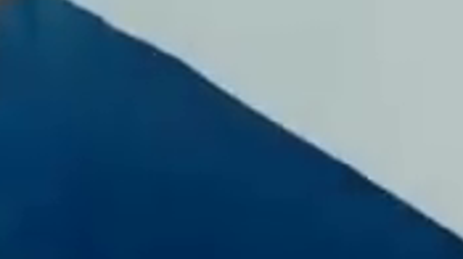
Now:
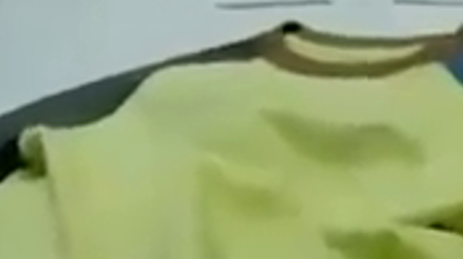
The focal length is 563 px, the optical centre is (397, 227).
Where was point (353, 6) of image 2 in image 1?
out of view
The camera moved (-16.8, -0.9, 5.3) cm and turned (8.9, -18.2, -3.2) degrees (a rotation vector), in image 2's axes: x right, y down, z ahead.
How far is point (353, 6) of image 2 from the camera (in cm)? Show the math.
Match in image 1: out of view, so can't triangulate
Depth ~ 39.9 cm
